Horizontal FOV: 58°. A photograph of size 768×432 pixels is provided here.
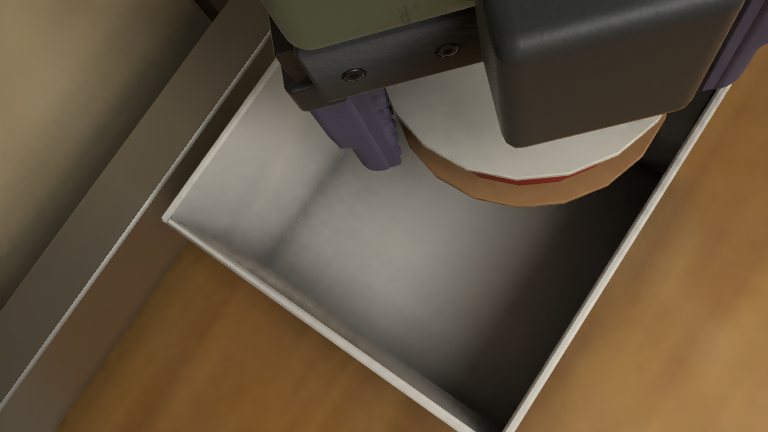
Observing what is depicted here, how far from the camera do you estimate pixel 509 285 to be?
31.4 centimetres

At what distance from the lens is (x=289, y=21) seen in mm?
109

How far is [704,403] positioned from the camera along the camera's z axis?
0.290 m

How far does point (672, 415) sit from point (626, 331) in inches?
1.50

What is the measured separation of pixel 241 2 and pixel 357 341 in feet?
0.561

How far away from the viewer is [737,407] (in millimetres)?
287

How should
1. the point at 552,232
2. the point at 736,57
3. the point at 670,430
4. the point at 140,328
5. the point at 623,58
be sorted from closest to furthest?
the point at 623,58
the point at 736,57
the point at 670,430
the point at 552,232
the point at 140,328

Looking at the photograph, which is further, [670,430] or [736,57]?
[670,430]

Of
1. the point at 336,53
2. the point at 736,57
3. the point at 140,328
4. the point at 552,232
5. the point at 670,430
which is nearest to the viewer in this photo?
the point at 336,53

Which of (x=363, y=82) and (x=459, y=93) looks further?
(x=459, y=93)

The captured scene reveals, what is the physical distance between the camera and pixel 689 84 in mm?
106

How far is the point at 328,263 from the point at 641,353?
0.145 m

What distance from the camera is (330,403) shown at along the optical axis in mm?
319

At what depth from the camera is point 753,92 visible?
1.044 ft

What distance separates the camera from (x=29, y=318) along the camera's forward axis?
0.304 meters

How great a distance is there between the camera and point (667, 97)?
0.359 feet

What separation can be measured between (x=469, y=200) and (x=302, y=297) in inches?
3.64

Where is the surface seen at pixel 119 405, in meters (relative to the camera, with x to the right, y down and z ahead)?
(-0.128, 0.092, 0.339)

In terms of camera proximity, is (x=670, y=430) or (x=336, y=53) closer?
(x=336, y=53)

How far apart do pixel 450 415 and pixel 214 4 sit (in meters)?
0.243

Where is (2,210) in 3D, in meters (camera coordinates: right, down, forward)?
(-0.167, -0.002, 0.307)

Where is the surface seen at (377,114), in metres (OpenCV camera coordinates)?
(-0.002, -0.024, 0.168)

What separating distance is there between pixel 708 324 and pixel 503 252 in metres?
0.091
